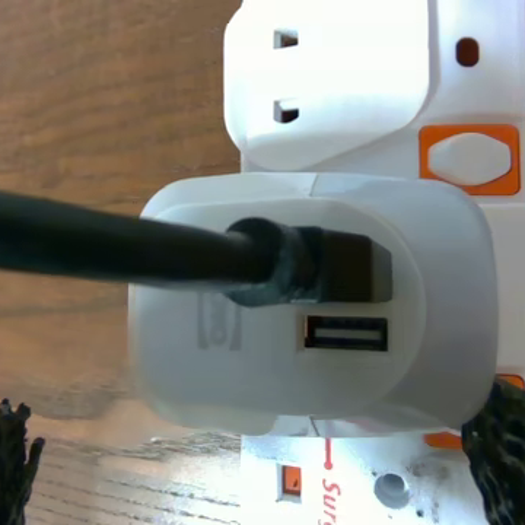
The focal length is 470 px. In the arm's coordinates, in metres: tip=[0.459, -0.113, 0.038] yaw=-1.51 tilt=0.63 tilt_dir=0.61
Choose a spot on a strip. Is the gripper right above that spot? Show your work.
Strip: pixel (477, 88)
Spot straight below the gripper: (223, 433)
Offset right in the picture: about 0.051 m
Offset up in the picture: about 0.073 m
Picture right, in the arm's axes = (cos(yaw), sin(yaw)) = (cos(-1.51), sin(-1.51)) = (0.061, -0.998)
Picture up, in the arm's axes = (-sin(yaw), cos(yaw)) = (0.998, 0.061)
Move = offset right * picture right + offset up * picture up = 0.051 * (0.061, -0.998) + 0.073 * (0.998, 0.061) = (0.076, -0.046) m
Goal = tip + move = (0.459, -0.113) + (0.076, -0.046) = (0.535, -0.159) m
Length of the move = sqrt(0.076^2 + (-0.046)^2) = 0.089 m
Lined up (within 0.02 m)? 0.089 >= 0.02, so no
